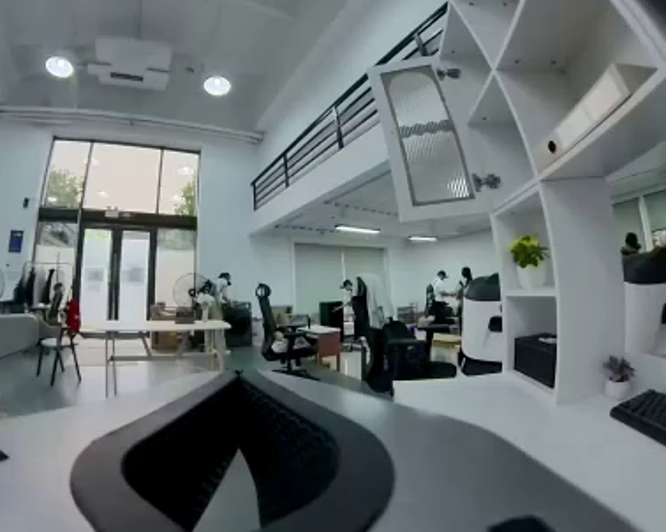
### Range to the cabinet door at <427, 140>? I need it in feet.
3.0 ft

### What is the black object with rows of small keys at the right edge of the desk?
It is a computer keyboard.

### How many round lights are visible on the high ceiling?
Two round lights

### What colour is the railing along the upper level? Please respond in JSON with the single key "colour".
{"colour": "black"}

